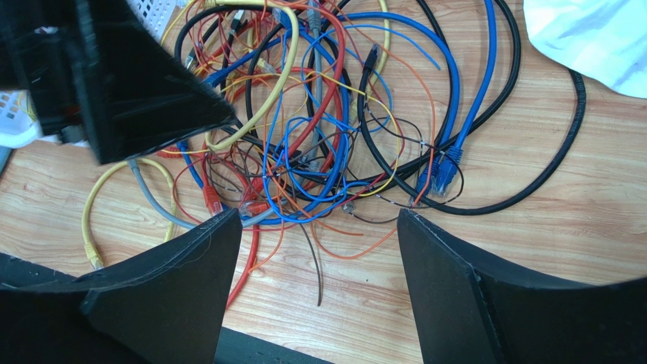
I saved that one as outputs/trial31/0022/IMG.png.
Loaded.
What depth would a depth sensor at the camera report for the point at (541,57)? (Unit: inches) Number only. 11.8
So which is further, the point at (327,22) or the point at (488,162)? point at (327,22)
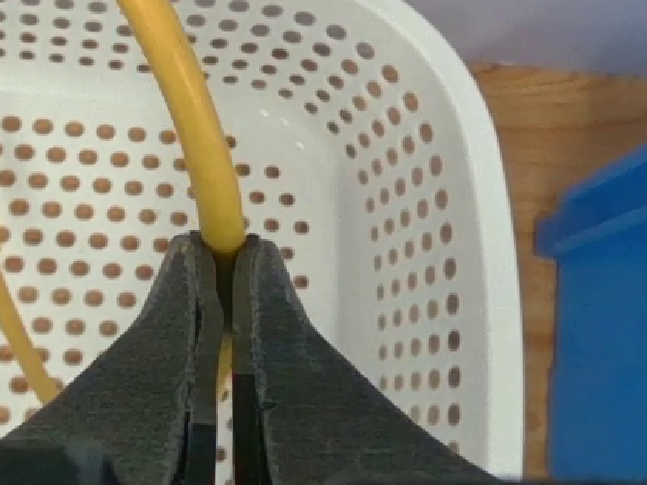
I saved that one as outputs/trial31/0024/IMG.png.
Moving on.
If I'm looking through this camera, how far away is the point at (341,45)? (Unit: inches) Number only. 13.5
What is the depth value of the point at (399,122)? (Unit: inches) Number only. 13.9
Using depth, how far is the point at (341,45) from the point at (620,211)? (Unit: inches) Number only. 4.4
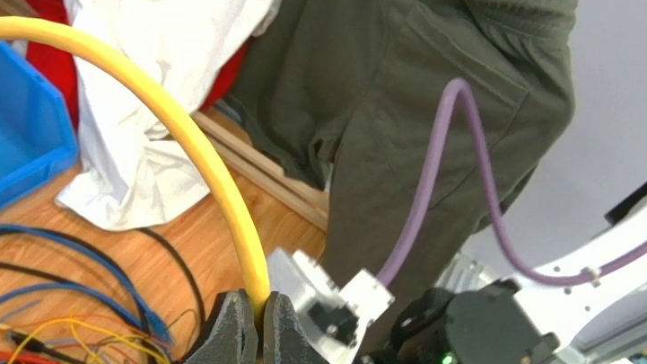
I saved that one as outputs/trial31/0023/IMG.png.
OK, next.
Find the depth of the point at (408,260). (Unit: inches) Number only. 23.2
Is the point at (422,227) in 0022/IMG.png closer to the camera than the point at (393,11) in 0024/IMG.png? Yep.
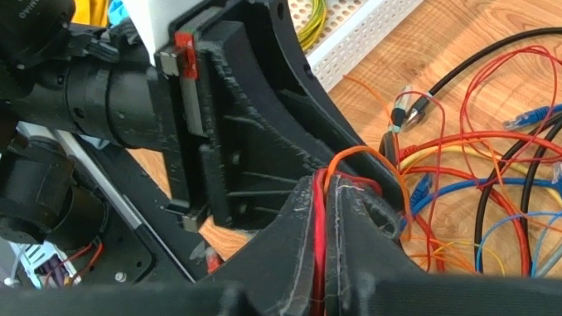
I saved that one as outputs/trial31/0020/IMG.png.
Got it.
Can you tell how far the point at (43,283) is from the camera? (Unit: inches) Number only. 23.8
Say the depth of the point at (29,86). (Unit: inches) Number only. 10.2
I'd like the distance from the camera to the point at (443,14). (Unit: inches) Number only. 22.0
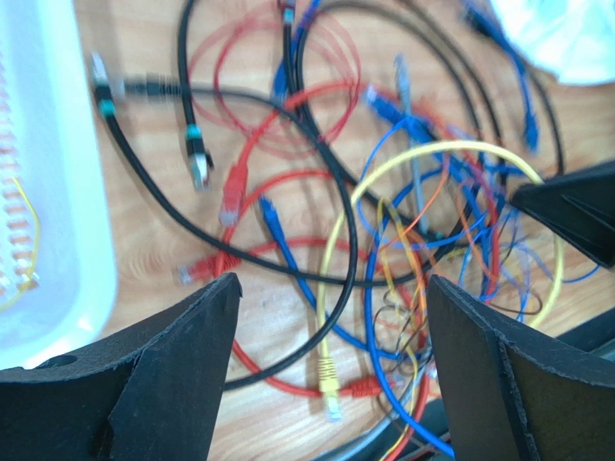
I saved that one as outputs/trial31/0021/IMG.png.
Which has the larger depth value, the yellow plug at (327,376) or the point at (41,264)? yellow plug at (327,376)
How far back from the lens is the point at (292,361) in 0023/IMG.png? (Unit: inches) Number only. 3.7
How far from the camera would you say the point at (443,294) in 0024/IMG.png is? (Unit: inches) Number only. 13.2
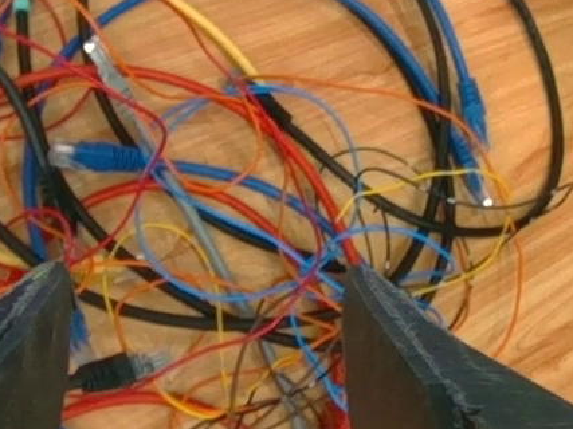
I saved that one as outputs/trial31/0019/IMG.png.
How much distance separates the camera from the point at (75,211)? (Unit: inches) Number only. 15.8
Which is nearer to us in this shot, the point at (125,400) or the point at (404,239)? point at (125,400)
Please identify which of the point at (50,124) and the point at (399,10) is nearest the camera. point at (50,124)
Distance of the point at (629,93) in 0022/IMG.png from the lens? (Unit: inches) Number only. 10.5
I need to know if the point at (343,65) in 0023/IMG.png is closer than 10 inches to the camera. Nope.
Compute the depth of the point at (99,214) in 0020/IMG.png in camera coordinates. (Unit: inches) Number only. 23.0
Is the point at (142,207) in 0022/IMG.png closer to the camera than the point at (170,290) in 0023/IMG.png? Yep.
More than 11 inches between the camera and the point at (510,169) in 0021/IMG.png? Yep.
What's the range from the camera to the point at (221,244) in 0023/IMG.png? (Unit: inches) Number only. 28.9
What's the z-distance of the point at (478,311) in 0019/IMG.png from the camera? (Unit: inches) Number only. 19.3
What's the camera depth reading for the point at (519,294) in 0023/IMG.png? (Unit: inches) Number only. 16.6
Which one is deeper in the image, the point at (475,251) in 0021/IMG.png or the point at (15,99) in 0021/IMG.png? point at (475,251) in 0021/IMG.png
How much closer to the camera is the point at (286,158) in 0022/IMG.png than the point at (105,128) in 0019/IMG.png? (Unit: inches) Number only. 5.5
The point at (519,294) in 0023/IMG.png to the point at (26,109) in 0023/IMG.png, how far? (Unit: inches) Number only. 22.2
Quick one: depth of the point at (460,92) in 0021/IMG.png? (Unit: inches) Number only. 16.4
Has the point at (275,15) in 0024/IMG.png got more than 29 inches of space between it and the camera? Nope.
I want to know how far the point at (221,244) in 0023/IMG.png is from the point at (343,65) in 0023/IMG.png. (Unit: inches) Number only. 10.4
